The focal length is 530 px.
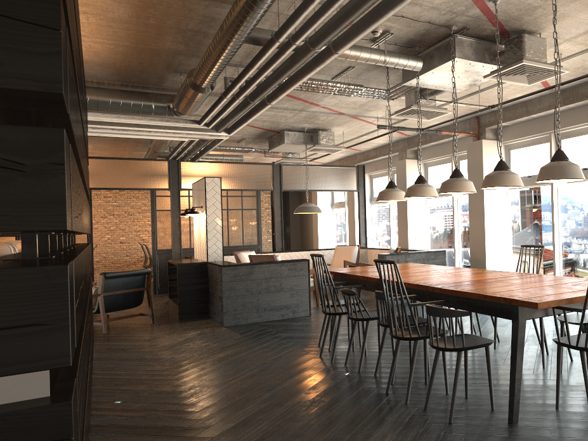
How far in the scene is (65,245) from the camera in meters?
4.68

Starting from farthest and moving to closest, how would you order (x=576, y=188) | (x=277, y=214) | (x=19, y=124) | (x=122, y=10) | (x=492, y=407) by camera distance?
(x=277, y=214) → (x=576, y=188) → (x=122, y=10) → (x=492, y=407) → (x=19, y=124)

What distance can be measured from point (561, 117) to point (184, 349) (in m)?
5.73

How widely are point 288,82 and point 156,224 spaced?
7724 millimetres

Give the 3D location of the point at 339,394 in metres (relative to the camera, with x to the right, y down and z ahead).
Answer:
(0.34, 1.33, 4.13)

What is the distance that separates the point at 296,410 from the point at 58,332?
2451mm

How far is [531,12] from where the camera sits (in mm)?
4204

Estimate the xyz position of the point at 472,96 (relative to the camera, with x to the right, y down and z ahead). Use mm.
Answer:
(2440, -1788, 7186)

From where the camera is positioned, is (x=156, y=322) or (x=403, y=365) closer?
(x=403, y=365)

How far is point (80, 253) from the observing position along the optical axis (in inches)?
114

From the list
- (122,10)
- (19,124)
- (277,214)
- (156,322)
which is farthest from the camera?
(277,214)

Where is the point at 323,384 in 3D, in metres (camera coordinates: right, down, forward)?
(0.24, 1.34, 4.46)

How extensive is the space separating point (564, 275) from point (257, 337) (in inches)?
174

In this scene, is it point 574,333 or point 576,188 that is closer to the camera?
point 574,333

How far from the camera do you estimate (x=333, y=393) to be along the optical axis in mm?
4201

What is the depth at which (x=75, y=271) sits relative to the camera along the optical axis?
2214 millimetres

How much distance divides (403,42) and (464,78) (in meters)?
0.81

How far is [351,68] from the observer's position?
6153mm

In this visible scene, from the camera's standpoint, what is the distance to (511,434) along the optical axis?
9.59 ft

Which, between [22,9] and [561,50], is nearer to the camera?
[22,9]

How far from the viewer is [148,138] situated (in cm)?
915

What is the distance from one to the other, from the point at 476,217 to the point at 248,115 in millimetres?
3952

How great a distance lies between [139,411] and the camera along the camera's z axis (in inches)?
172
